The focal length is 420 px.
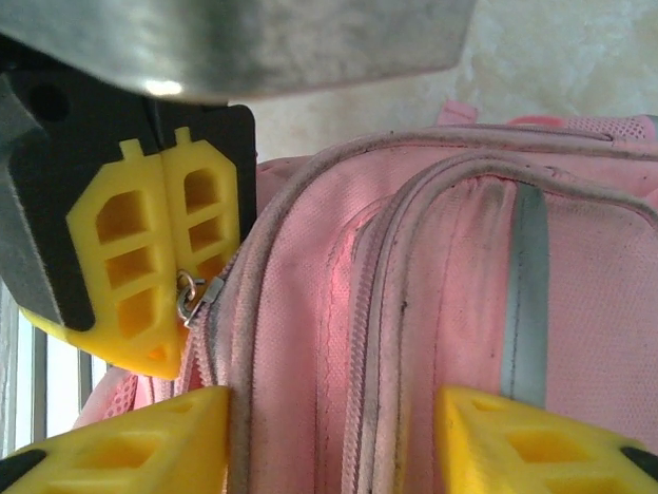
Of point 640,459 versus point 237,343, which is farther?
point 237,343

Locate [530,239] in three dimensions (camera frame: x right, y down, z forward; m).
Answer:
(0.047, -0.002, 0.096)

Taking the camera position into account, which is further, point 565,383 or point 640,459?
point 565,383

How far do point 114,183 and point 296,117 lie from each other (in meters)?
0.262

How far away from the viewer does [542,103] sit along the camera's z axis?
32.5 centimetres

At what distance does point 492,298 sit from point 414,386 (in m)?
0.026

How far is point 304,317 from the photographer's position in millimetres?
94

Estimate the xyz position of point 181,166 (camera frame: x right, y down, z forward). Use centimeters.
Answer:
(-3.2, -1.7, 8.9)

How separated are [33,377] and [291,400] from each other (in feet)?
0.859

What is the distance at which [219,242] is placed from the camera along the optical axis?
0.106 metres

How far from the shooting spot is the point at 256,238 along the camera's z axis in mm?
97

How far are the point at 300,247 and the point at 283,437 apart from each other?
0.136 feet

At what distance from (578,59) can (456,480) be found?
37.2 centimetres

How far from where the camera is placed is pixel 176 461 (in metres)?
0.061

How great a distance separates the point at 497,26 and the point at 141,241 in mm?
370

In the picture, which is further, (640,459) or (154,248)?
(154,248)

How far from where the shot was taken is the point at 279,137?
0.319 metres

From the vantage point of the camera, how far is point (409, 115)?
1.060 feet

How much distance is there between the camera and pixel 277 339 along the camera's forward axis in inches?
3.53

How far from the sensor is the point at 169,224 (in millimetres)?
91

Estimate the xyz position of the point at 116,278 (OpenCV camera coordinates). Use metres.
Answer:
(-0.045, 0.007, 0.088)
